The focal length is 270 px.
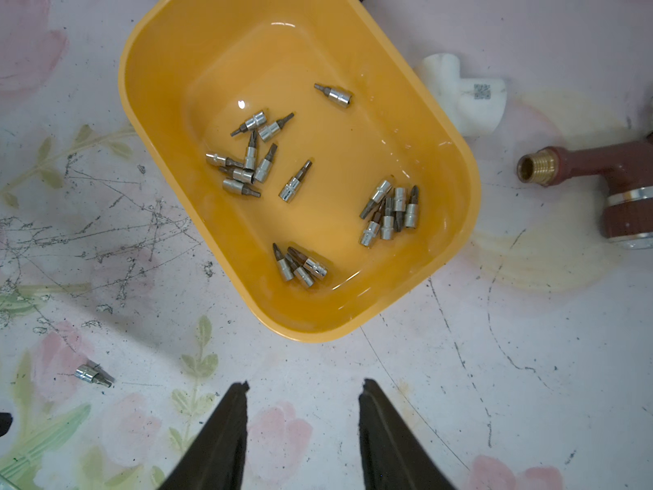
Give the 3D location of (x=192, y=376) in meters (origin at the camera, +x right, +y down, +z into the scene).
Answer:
(-0.124, 0.112, 0.241)

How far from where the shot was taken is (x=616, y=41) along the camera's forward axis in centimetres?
23.4

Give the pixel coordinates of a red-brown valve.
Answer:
(633,182)

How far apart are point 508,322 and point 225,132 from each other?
0.919 ft

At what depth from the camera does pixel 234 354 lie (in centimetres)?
24.1

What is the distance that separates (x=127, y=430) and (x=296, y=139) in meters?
0.29

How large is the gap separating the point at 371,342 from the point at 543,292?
13.9 centimetres

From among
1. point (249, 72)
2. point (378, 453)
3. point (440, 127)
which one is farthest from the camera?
point (249, 72)

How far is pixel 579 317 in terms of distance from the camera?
0.770 feet

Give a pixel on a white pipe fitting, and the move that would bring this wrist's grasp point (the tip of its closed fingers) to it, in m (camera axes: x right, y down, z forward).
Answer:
(463,101), offset (0.103, -0.142, 0.104)

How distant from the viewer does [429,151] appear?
19.6cm

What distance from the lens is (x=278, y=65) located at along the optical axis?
9.26 inches

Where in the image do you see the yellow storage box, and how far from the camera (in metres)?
(252, 63), 0.235 metres

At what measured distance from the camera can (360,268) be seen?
23.4 cm

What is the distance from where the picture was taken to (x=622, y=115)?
0.766 feet

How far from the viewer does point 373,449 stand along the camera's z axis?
0.275ft

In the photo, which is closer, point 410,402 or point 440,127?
point 440,127

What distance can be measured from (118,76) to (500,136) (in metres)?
0.29

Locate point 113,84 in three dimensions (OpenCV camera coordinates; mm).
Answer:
(-207, -145, 243)

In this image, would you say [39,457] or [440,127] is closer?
[440,127]
